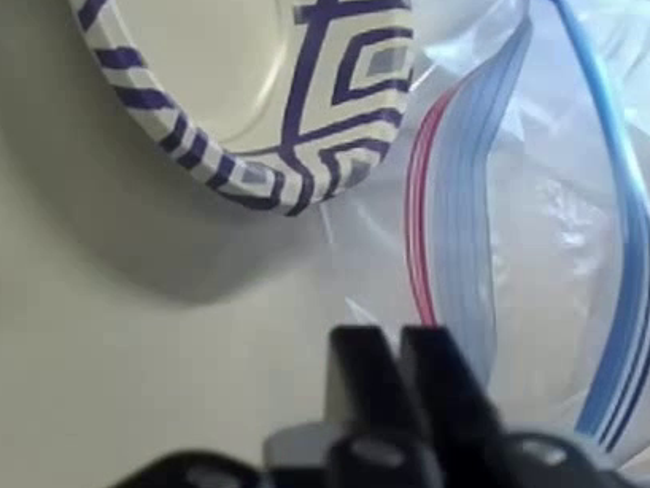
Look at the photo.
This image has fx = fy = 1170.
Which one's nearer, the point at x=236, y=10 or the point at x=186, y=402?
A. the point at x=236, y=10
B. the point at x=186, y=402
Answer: B. the point at x=186, y=402
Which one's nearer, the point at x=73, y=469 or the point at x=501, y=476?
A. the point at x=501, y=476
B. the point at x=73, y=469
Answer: A. the point at x=501, y=476
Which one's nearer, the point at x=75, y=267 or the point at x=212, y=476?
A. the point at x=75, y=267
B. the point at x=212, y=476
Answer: B. the point at x=212, y=476
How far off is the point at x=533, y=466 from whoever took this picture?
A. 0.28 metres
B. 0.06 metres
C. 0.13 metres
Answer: C. 0.13 metres
